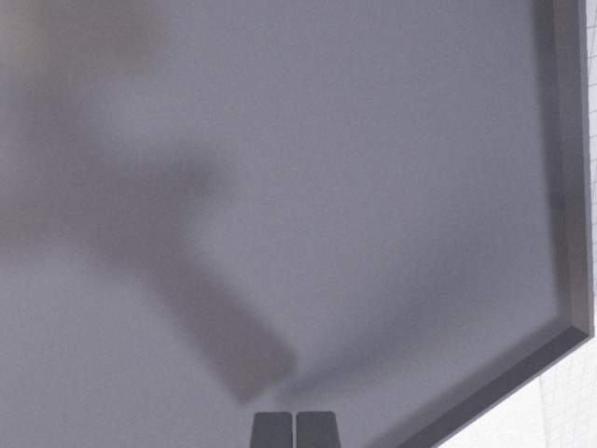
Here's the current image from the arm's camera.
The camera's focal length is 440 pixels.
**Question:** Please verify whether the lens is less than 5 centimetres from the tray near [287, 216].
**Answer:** No

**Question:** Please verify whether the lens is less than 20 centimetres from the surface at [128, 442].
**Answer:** Yes

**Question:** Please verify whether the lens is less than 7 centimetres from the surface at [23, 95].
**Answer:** No

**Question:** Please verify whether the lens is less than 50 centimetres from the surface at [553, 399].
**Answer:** Yes

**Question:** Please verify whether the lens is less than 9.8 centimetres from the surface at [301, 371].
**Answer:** No

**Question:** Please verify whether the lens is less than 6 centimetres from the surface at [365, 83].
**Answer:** No

